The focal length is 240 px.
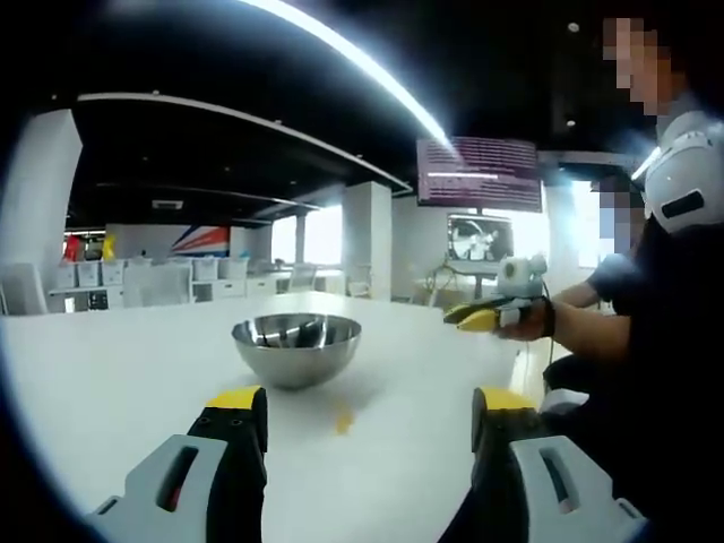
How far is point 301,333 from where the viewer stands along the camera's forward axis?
1.305 ft

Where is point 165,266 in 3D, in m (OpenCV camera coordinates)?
(-1.772, -0.094, 1.520)

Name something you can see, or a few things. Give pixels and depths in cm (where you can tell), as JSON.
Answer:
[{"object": "stainless steel bowl", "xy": [296, 350], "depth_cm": 25.5}, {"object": "white table", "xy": [102, 396]}]

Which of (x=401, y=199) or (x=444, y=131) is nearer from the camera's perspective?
(x=444, y=131)

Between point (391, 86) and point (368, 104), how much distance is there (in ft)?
2.60

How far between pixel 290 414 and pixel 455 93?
2.99 m

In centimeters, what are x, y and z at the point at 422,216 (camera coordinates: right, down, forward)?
(114.5, -130.5, 497.1)

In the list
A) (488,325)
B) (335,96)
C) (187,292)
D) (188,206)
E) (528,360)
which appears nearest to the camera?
(488,325)

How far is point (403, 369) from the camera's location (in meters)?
0.40

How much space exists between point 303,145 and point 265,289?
7.501ft

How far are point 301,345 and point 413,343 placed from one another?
0.27 metres

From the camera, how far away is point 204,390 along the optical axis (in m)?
0.26

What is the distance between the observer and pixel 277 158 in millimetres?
3529

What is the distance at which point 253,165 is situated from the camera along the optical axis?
3614 mm

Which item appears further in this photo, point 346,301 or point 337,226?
point 337,226

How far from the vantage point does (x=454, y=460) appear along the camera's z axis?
0.17 m

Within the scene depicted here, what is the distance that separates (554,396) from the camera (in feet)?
1.09

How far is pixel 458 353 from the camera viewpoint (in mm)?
462
